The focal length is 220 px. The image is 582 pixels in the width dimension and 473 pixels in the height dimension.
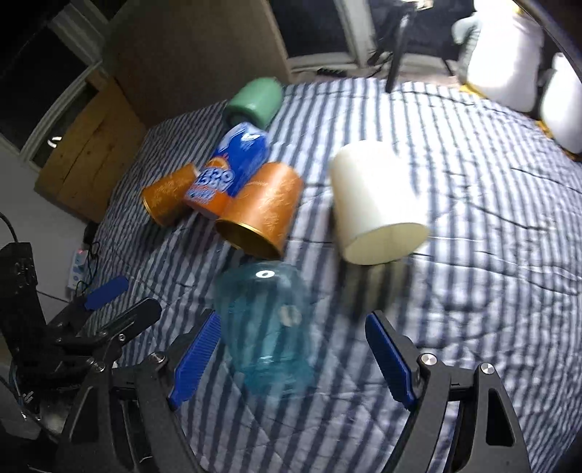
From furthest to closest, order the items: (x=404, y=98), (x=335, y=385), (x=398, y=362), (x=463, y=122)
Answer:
(x=404, y=98), (x=463, y=122), (x=335, y=385), (x=398, y=362)

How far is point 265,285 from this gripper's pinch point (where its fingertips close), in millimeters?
34

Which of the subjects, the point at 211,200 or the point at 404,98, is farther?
the point at 404,98

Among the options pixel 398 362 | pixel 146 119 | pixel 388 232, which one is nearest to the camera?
pixel 398 362

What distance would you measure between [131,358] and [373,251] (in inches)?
14.92

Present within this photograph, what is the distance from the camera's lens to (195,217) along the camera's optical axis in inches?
12.16

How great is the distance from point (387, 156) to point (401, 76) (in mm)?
328

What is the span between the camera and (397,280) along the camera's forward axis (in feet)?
0.624

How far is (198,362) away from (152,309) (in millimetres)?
77

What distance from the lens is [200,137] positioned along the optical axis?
1.301 feet

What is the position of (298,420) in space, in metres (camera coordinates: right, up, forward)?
(0.006, -0.162, 0.171)

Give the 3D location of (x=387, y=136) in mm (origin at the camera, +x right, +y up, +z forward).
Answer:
(126, 152, 248)

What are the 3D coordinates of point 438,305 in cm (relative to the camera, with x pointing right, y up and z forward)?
(13.3, -4.9, 16.9)

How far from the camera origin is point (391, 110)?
26.2 centimetres

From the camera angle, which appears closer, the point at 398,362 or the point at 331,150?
the point at 398,362

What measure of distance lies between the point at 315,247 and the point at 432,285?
0.123m

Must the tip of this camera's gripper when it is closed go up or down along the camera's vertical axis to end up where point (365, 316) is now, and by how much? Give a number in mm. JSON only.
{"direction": "down", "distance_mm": 21}

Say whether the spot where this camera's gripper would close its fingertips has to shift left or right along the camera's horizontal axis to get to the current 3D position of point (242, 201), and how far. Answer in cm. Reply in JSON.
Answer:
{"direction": "left", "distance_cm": 4.7}

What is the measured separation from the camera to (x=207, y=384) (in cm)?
21.1

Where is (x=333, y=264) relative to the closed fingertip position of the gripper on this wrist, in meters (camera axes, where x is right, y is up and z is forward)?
(0.039, 0.024, 0.087)

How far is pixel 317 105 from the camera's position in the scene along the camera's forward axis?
1.028 feet

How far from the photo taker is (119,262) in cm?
35.1

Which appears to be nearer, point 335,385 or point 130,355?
point 335,385

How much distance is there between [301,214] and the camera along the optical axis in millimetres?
248

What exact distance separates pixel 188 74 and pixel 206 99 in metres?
0.091

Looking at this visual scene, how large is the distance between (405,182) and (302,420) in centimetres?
23.2

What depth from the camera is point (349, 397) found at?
16.6 cm
